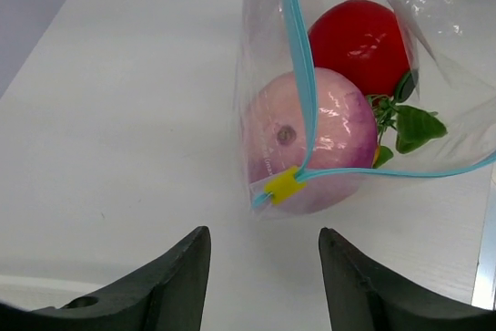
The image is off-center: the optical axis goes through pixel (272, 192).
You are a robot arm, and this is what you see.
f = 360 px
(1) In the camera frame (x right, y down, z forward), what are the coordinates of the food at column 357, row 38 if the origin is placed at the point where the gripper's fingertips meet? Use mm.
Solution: [54, -115, 70]
